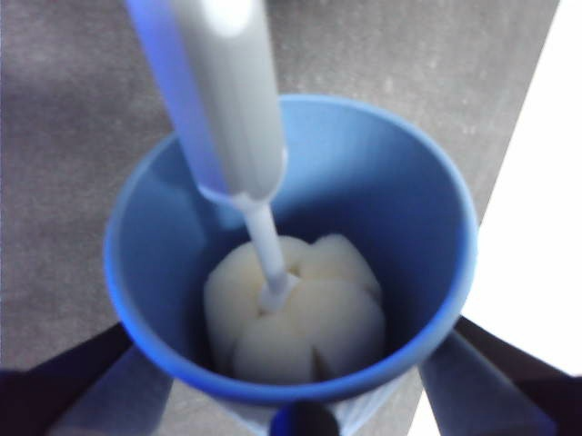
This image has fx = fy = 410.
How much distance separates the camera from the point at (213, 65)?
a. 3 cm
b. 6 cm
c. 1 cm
b
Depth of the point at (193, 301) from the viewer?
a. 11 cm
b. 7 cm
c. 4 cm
a
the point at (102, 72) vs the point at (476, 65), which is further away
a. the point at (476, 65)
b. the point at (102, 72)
a
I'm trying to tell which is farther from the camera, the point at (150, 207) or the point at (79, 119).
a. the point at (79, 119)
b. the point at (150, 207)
a
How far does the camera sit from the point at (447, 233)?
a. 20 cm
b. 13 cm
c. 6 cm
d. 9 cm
d
